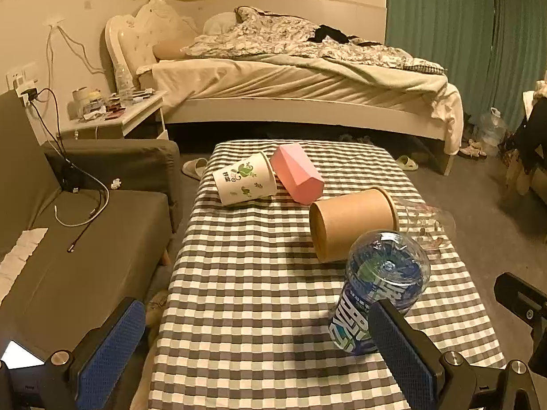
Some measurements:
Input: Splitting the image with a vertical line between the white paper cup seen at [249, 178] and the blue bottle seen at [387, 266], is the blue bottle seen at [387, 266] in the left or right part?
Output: right
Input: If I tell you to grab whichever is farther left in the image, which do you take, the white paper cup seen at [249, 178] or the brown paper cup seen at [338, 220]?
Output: the white paper cup
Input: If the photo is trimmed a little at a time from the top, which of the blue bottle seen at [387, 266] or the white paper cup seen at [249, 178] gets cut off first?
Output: the white paper cup
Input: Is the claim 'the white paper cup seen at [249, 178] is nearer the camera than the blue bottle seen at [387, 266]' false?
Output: yes
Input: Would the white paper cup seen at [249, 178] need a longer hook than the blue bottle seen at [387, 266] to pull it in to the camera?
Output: yes
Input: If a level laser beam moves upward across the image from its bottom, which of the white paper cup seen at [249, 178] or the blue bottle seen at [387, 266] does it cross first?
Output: the blue bottle
